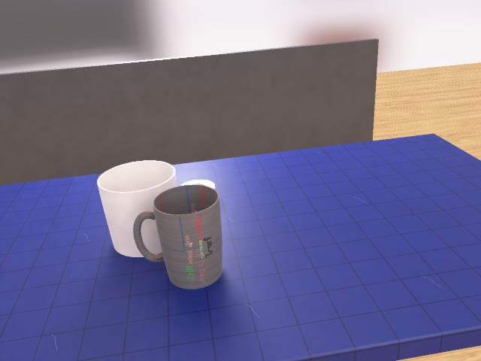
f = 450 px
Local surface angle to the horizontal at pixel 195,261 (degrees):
87°
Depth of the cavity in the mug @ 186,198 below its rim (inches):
4.1 inches
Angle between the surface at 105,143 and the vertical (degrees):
0°
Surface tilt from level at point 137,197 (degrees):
89°
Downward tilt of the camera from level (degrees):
25°
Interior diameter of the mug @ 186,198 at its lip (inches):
3.1 inches
